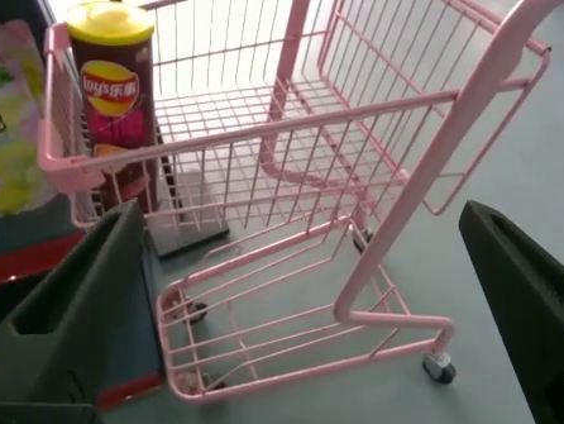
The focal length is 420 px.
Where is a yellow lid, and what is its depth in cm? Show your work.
Location: (105, 23)
Endpoints: (66, 23), (153, 23)
Apparent size = 153 - 66 = 87 px
True size: about 6.4 cm
Distance = focal length * true size / apparent size = 420 * 6.4 / 87 = 30.9 cm
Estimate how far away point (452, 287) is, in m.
1.16
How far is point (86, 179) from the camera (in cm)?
35.6
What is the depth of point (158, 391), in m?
0.95
